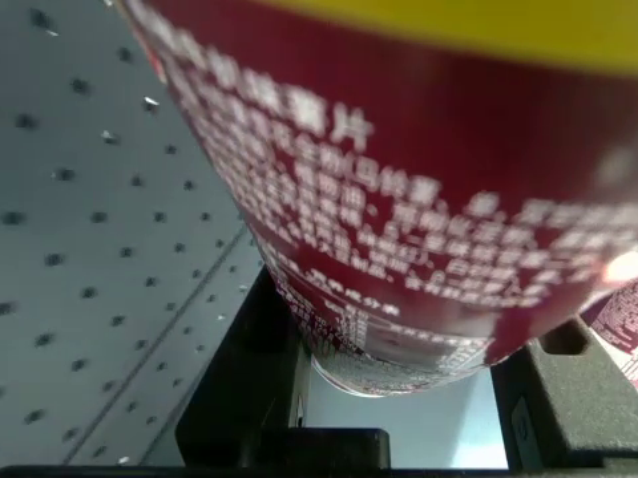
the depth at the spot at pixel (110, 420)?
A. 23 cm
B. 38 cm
A.
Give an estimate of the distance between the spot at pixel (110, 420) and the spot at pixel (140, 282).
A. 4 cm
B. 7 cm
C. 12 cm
B.
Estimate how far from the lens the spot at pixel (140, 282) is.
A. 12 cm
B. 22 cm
B.
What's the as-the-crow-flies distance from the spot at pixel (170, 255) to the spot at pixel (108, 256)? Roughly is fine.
4 cm
